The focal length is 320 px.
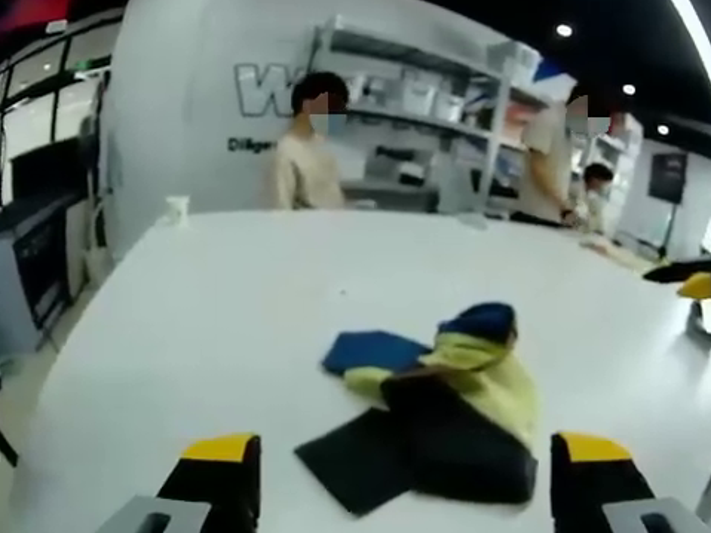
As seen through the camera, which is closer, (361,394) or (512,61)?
(361,394)

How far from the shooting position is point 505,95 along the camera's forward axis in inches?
86.02

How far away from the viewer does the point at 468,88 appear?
2.730 m

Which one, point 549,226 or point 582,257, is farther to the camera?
point 549,226

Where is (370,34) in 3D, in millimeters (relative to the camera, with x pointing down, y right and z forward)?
(-1603, 25, 1750)

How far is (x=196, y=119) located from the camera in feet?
7.012

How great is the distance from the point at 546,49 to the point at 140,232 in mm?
4451

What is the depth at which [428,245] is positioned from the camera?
858mm

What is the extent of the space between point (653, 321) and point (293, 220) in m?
1.104

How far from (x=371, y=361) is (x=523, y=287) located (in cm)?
46.5

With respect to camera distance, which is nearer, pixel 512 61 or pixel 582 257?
pixel 582 257

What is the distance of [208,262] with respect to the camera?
0.649m

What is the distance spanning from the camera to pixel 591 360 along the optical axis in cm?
40.4

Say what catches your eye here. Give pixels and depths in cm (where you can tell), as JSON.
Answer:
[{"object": "light strip", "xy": [693, 24]}, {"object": "white bench", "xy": [220, 314], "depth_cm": 47.0}]

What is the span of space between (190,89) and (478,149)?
2.709m

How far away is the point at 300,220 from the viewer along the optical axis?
3.221 ft

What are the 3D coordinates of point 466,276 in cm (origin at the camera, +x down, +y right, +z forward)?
(2.1, 24.8, 67.7)

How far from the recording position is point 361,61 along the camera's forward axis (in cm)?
237.5
